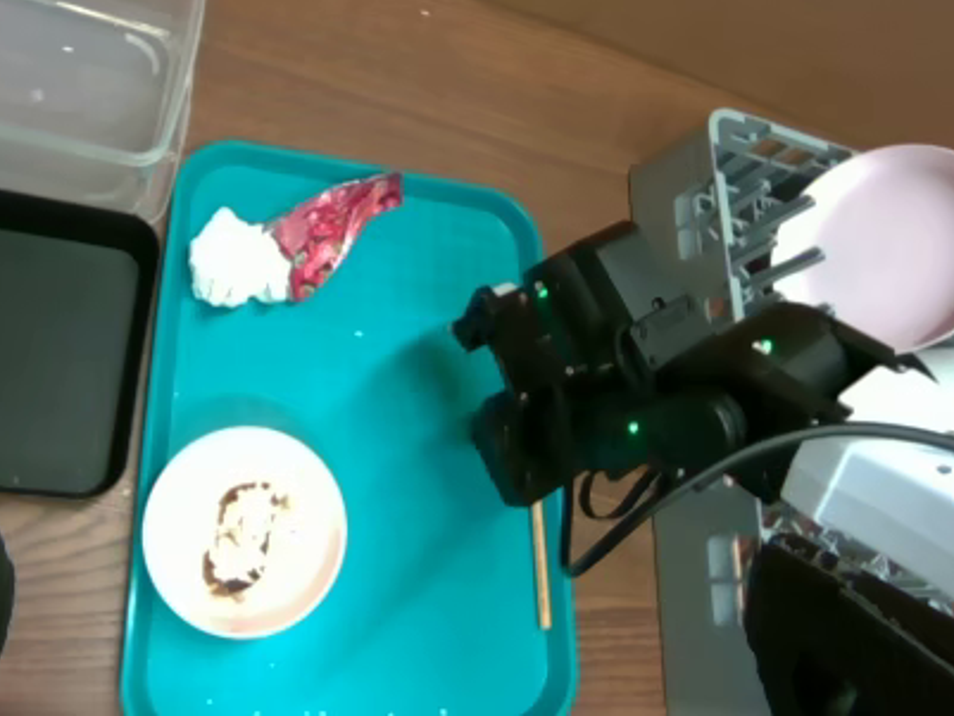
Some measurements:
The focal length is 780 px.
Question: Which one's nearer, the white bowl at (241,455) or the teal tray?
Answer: white bowl

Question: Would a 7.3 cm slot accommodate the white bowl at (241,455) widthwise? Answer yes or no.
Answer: No

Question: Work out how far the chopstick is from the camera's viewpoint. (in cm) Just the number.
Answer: 55.5

